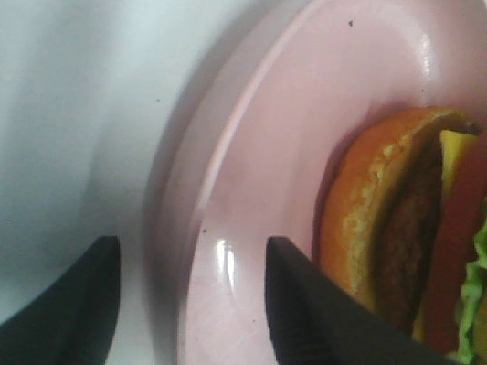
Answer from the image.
### What lateral offset separates the burger at <400, 241> from the gripper's fingertips?
7.5 centimetres right

### move needed by the fingertips to reach the pink plate at <268, 177>, gripper frame
2.8 centimetres right, 0.3 centimetres up, 5.0 centimetres forward

### From the camera, how far is the burger at <400, 241>?
roughly 16.5 centimetres

